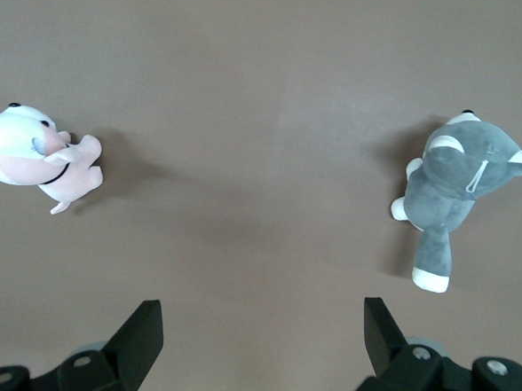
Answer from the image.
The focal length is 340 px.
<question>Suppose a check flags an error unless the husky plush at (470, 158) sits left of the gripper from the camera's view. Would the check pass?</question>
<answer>No</answer>
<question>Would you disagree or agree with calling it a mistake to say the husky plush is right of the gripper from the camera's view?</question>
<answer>Disagree</answer>
